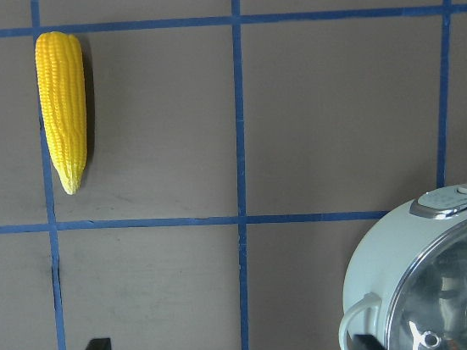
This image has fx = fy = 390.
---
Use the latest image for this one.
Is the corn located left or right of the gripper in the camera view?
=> Left
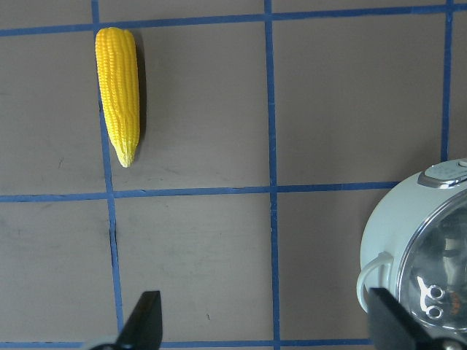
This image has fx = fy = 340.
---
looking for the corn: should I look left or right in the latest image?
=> Left
